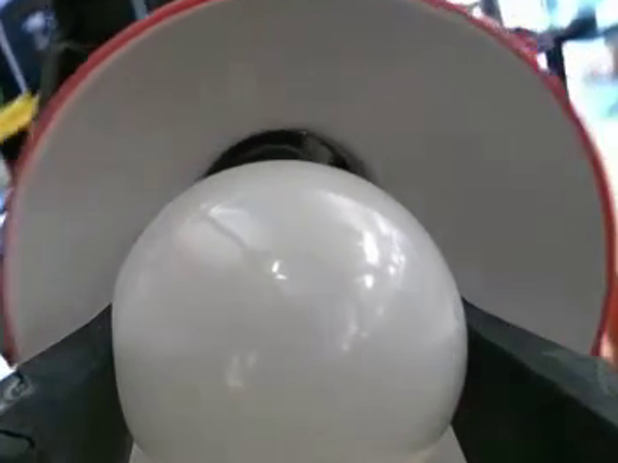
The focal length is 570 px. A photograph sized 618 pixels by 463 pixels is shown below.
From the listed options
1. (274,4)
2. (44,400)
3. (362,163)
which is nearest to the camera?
(44,400)

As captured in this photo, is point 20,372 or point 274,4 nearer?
point 20,372

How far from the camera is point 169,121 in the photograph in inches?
4.40

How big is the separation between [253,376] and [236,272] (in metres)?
0.014

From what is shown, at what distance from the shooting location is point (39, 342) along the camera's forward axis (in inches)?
4.45

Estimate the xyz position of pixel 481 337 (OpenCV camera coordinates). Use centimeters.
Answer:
(2.6, 1.6, 9.0)

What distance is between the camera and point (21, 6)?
3.661 feet

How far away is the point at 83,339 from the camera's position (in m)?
0.081

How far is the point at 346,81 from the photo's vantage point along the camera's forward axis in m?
0.113

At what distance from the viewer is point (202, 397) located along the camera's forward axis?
7.7cm

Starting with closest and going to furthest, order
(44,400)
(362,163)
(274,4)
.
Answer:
1. (44,400)
2. (274,4)
3. (362,163)

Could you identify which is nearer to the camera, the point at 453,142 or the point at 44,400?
the point at 44,400

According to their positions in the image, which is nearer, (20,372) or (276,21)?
(20,372)

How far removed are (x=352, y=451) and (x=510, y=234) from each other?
0.211 feet

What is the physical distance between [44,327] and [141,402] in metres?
0.046

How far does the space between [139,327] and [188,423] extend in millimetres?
15

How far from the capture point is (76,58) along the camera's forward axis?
250 mm

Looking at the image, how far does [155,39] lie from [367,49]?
0.131ft

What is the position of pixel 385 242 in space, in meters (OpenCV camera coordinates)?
(0.011, 0.002, 0.086)

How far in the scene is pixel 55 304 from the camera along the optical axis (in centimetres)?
11.3

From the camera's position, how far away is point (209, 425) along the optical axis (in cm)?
7.8

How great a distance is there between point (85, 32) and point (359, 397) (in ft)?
1.032

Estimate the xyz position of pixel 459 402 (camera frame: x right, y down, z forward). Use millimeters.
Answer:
(24, 27, 95)
